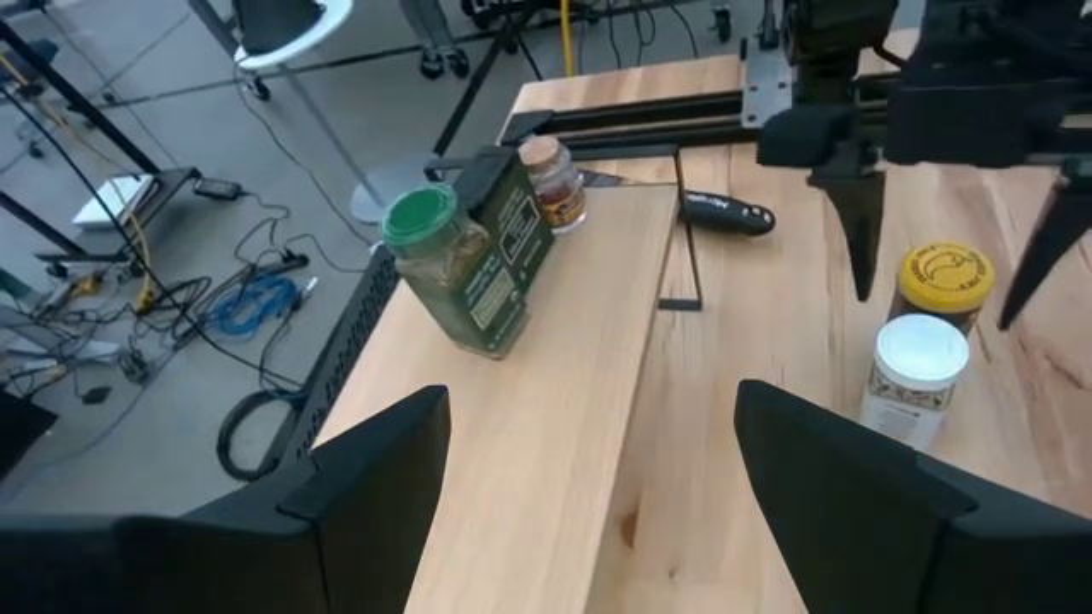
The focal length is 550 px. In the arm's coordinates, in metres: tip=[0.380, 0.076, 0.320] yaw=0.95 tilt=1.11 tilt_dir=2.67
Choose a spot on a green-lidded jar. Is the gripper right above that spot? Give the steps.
Green-lidded jar: pixel (449, 263)
Going straight down, the gripper lands: below the image
Gap right in the image ≈ -0.089 m
Gap up in the image ≈ 0.154 m
Image right, in the arm's axes = (cos(yaw), sin(yaw)) = (cos(0.95), sin(0.95)) = (0.582, 0.813)
Image up, in the arm's axes = (-sin(yaw), cos(yaw)) = (-0.813, 0.582)
Move = gap right * image right + gap up * image up = -0.089 * (0.582, 0.813) + 0.154 * (-0.813, 0.582) = (-0.177, 0.017) m
New position = tip + move = (0.380, 0.076) + (-0.177, 0.017) = (0.203, 0.093) m
Length of the move = sqrt((-0.177)^2 + 0.017^2) = 0.178 m
Lined up (within 0.02 m)? 0.178 >= 0.02, so no
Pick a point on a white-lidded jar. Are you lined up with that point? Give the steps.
White-lidded jar: pixel (923, 350)
Going straight down, the gripper lands: below the image
Gap right in the image ≈ 0.150 m
Gap up in the image ≈ 0.136 m
Image right, in the arm's axes = (cos(yaw), sin(yaw)) = (cos(0.95), sin(0.95)) = (0.582, 0.813)
Image up, in the arm's axes = (-sin(yaw), cos(yaw)) = (-0.813, 0.582)
Move = gap right * image right + gap up * image up = 0.150 * (0.582, 0.813) + 0.136 * (-0.813, 0.582) = (-0.023, 0.201) m
New position = tip + move = (0.380, 0.076) + (-0.023, 0.201) = (0.357, 0.277) m
Length of the move = sqrt((-0.023)^2 + 0.201^2) = 0.202 m
Lined up (within 0.02 m)? 0.202 >= 0.02, so no
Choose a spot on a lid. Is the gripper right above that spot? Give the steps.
Lid: pixel (946, 272)
Going straight down, the gripper lands: below the image
Gap right in the image ≈ 0.183 m
Gap up in the image ≈ 0.186 m
Image right, in the arm's axes = (cos(yaw), sin(yaw)) = (cos(0.95), sin(0.95)) = (0.582, 0.813)
Image up, in the arm's axes = (-sin(yaw), cos(yaw)) = (-0.813, 0.582)
Move = gap right * image right + gap up * image up = 0.183 * (0.582, 0.813) + 0.186 * (-0.813, 0.582) = (-0.045, 0.257) m
New position = tip + move = (0.380, 0.076) + (-0.045, 0.257) = (0.335, 0.333) m
Length of the move = sqrt((-0.045)^2 + 0.257^2) = 0.261 m
Lined up (within 0.02 m)? 0.261 >= 0.02, so no
